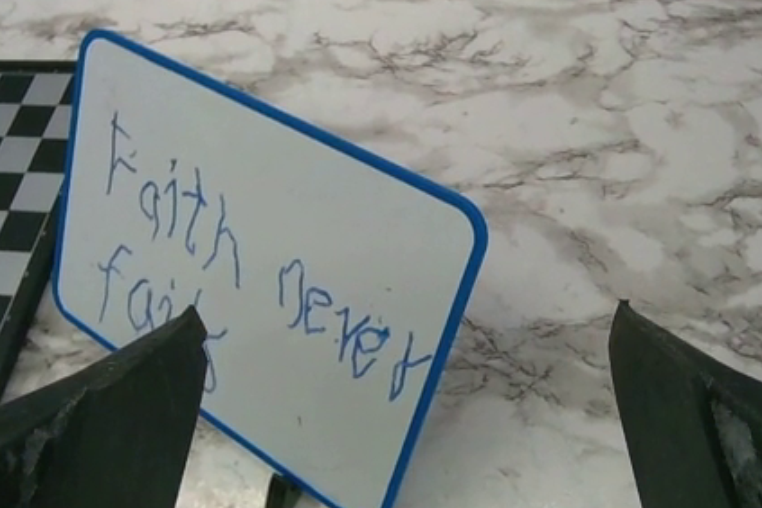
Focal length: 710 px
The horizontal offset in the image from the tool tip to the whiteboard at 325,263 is 53 millimetres left.
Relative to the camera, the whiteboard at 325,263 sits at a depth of 387 millimetres.
